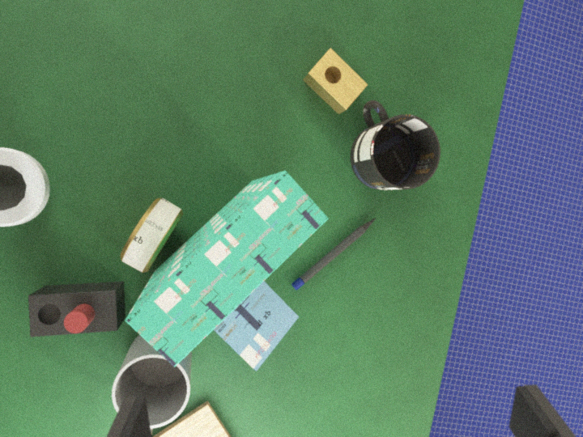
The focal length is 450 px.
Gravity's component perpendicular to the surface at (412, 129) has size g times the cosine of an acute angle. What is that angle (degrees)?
~89 deg
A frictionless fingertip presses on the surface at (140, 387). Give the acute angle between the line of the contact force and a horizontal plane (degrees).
~0 deg
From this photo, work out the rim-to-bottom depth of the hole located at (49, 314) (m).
~0.008 m
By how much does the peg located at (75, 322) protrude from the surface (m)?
~0.034 m
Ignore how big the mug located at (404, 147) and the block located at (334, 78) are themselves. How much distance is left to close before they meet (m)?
~0.014 m
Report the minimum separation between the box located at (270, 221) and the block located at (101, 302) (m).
~0.039 m
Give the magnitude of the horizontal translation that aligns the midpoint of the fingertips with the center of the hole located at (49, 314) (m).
~0.209 m
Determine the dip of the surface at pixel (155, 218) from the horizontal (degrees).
~31 deg
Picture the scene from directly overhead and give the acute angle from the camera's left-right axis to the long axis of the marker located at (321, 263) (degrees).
~38 deg
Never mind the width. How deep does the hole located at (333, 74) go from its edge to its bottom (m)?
~0.031 m
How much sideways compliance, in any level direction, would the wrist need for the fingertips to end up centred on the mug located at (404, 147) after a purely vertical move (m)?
~0.239 m
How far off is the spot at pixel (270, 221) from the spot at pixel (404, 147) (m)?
~0.332 m
